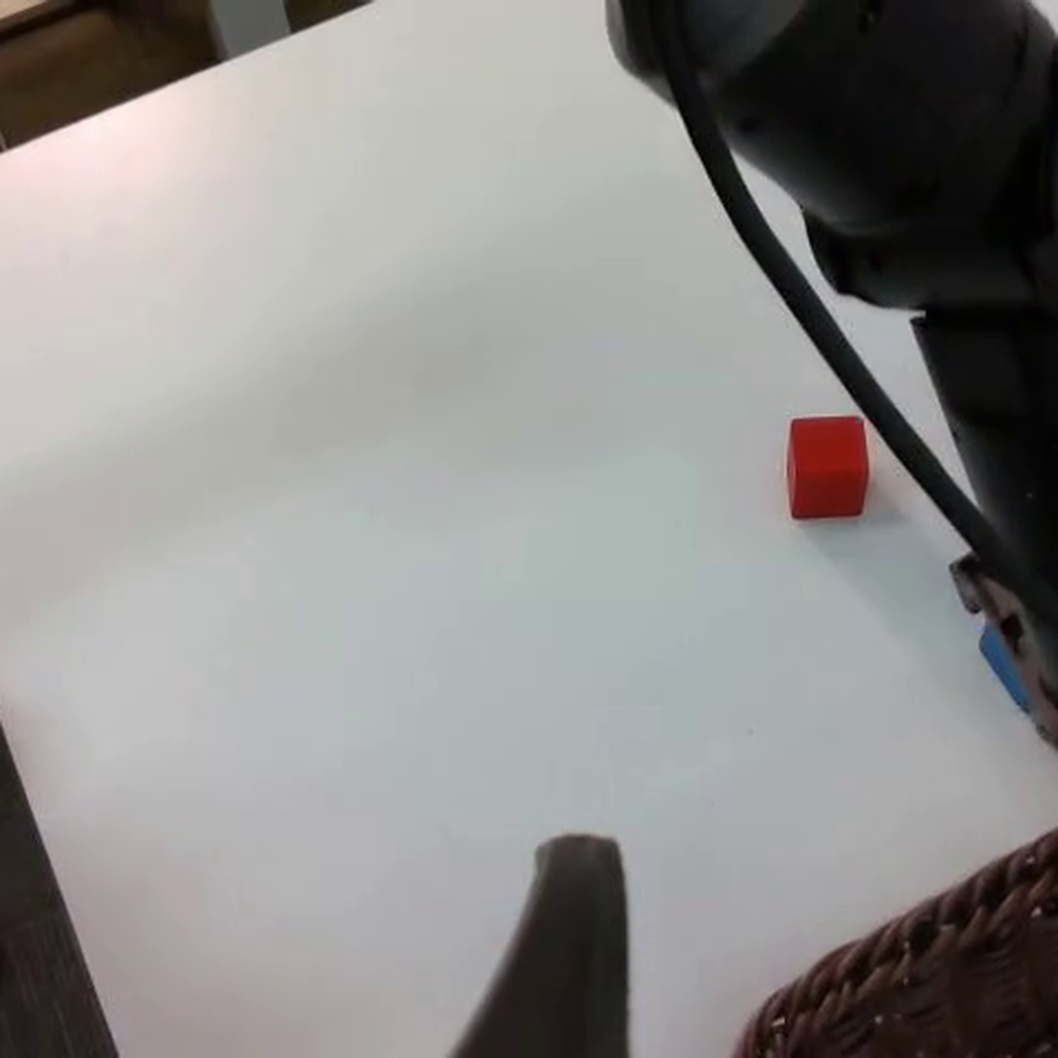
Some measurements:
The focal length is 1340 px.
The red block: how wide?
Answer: 3.0 cm.
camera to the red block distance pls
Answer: 53.0 cm.
